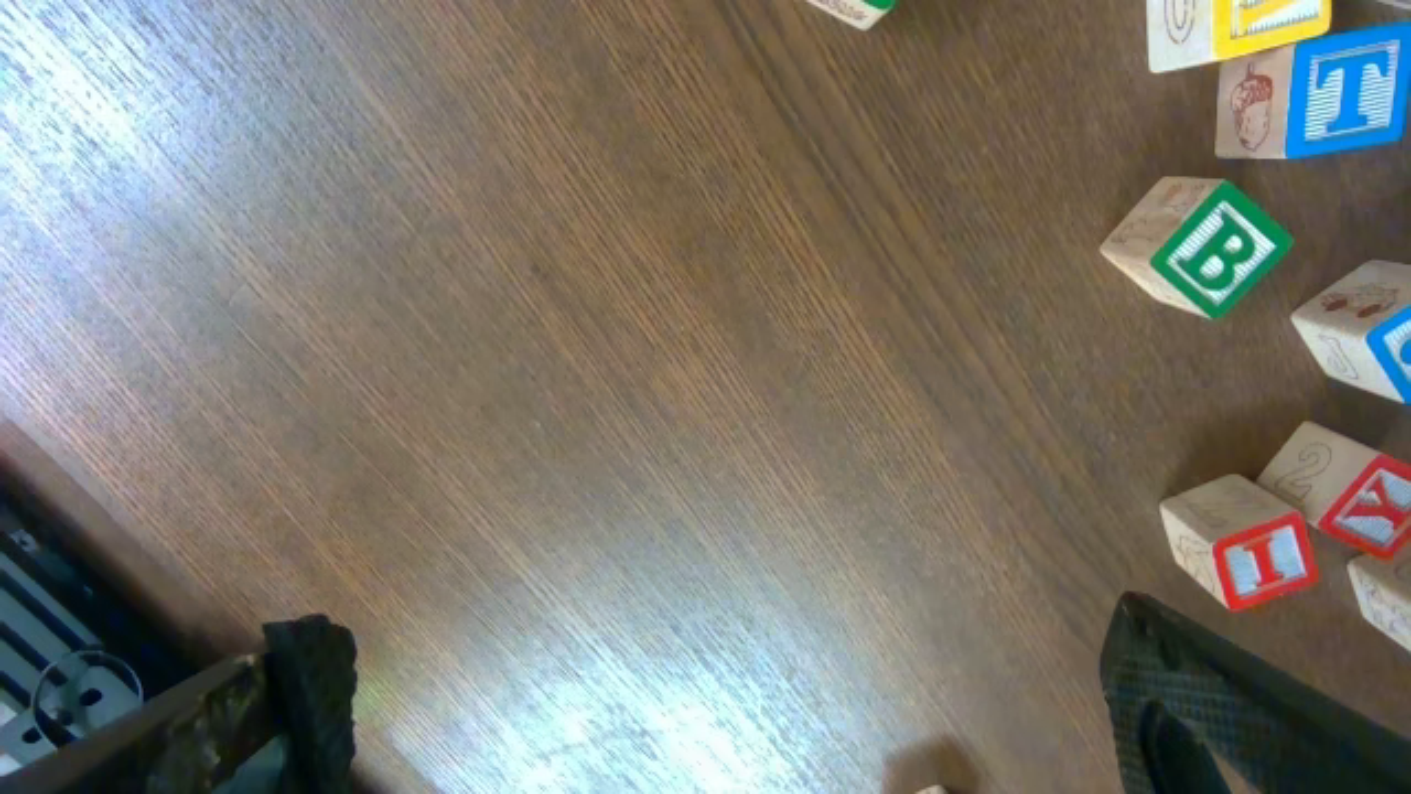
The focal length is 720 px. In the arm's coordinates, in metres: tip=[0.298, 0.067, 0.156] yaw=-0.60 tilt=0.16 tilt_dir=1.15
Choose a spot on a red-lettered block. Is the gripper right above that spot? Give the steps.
Red-lettered block: at (1339, 481)
Spot straight below the gripper: (718, 352)
Gap right in the image ≈ 0.207 m
Gap up in the image ≈ -0.034 m
Image right, in the arm's axes = (cos(yaw), sin(yaw)) = (cos(-0.60), sin(-0.60)) = (0.825, -0.565)
Image up, in the arm's axes = (-sin(yaw), cos(yaw)) = (0.565, 0.825)
Move = gap right * image right + gap up * image up = 0.207 * (0.825, -0.565) + (-0.034) * (0.565, 0.825) = (0.152, -0.145) m
Target = tip + move = (0.298, 0.067) + (0.152, -0.145) = (0.450, -0.078) m
Distance to move = sqrt(0.152^2 + (-0.145)^2) = 0.210 m
Lined up (within 0.02 m)? 0.210 >= 0.02, so no
